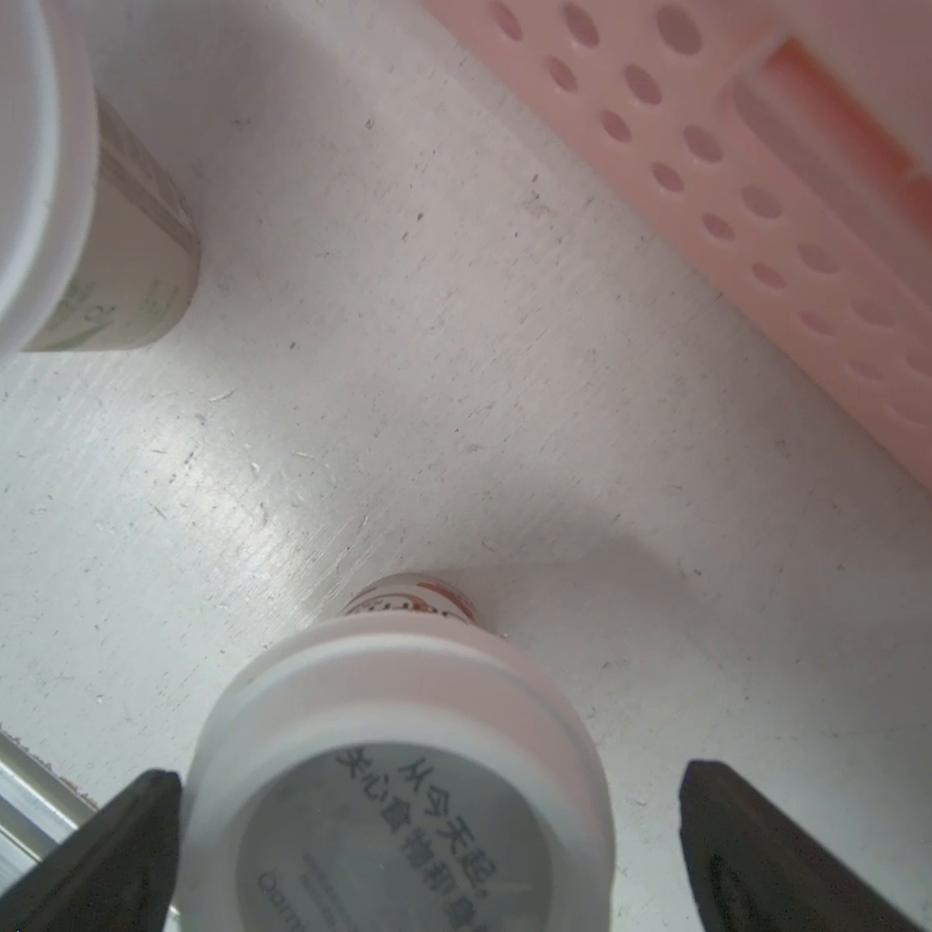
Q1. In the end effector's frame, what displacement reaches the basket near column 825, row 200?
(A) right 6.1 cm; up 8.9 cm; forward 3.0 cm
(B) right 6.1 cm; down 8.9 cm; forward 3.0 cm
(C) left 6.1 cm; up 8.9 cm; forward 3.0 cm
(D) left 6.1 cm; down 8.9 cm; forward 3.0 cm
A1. A

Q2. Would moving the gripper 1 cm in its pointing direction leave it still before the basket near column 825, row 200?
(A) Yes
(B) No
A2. A

